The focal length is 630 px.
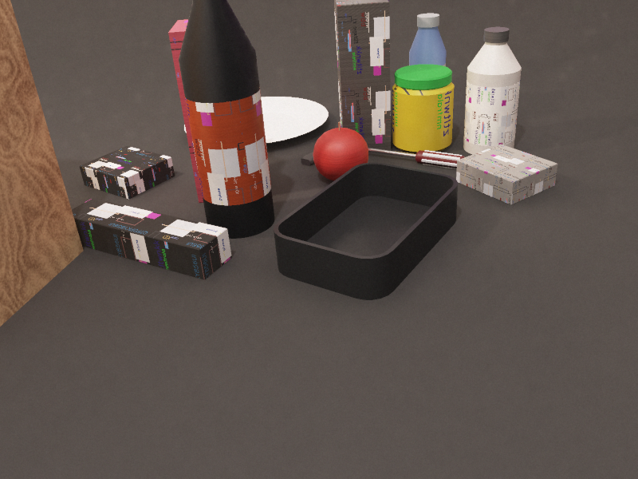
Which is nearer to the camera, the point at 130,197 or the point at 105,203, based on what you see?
the point at 105,203

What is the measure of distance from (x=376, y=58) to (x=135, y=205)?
35.3 centimetres

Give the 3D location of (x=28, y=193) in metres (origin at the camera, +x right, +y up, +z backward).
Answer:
(-0.273, 0.043, -0.593)

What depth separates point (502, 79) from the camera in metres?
0.777

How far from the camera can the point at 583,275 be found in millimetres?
578

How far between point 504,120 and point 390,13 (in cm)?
103.1

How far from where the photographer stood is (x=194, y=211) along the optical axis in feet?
2.444

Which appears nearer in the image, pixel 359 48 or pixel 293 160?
pixel 359 48

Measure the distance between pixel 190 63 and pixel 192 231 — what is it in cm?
16.1

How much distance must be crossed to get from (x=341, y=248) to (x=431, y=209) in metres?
0.098

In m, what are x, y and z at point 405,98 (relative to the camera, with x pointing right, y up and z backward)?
(0.112, 0.182, -0.816)

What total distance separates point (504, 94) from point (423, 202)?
19.3cm

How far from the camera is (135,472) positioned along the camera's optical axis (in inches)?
16.39

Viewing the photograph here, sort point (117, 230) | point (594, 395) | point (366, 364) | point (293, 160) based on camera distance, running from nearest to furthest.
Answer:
point (594, 395) < point (366, 364) < point (117, 230) < point (293, 160)

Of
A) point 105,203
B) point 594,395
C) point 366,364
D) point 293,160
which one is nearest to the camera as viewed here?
point 594,395

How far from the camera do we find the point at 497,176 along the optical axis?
70.9 cm

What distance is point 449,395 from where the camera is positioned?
458mm

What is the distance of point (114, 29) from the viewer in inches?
70.08

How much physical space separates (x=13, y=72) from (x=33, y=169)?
9.0cm

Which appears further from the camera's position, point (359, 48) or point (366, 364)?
point (359, 48)

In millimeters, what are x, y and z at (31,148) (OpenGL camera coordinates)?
(-270, 85, -593)

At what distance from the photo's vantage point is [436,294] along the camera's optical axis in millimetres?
568

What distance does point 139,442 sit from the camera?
43.8 cm
